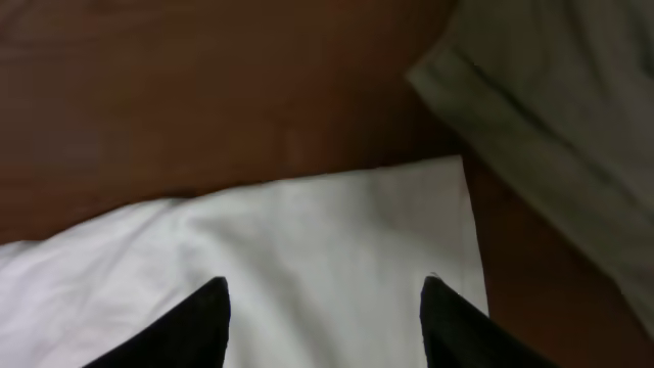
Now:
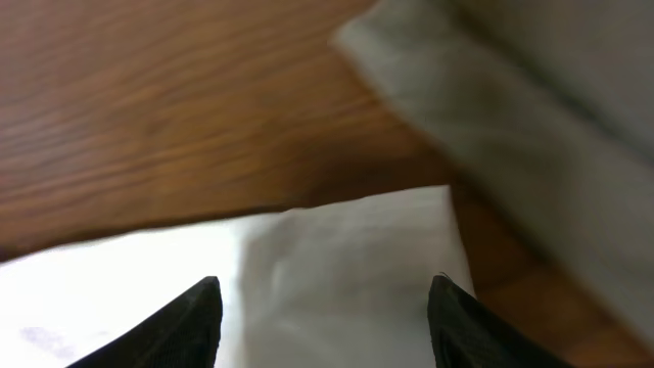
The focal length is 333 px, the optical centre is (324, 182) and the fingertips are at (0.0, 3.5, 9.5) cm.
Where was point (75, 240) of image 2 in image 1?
[240, 185]
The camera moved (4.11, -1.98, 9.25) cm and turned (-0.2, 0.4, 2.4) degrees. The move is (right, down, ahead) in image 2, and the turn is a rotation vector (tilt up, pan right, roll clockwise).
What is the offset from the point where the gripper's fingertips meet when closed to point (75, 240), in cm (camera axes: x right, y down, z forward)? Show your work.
Match in image 1: (240, 185)
Lens distortion: small
With the camera's turn undone = (240, 185) rotated by (0.2, -0.4, -2.4) degrees = (238, 187)
Shift in x = 238 - 75 = 163 px
Pixels from centre = 238 - 324 = -86 px
Depth = (focal length * move right - pixels from centre * move ahead) / shift = (333 * 4.11 - (-86) * 9.25) / 163 = (1368.63 - (-795.5)) / 163 = 2164.13 / 163 = 13.3 cm
Right of the camera: about -10.1 cm
Down from the camera: about 2.4 cm
Offset = (right, down, depth) - fingertips = (-10.1, 2.4, 13.3) - (0.0, 3.5, 9.5) = (-10.1, -1.1, 3.8) cm
Would the fingertips close on that exact spot? no
